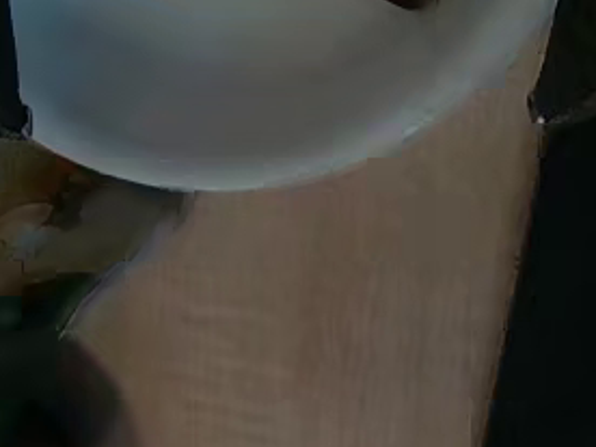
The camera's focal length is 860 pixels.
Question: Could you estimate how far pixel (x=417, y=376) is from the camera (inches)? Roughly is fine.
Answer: Approximately 11 inches

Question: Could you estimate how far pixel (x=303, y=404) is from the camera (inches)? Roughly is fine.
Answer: Approximately 11 inches

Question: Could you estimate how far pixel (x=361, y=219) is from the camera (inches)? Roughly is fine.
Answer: Approximately 10 inches

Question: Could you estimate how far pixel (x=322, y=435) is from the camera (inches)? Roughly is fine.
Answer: Approximately 12 inches

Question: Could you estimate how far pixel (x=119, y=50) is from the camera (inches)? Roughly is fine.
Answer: Approximately 8 inches

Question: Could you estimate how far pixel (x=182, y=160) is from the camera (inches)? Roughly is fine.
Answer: Approximately 8 inches

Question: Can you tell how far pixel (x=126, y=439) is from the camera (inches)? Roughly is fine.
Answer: Approximately 12 inches

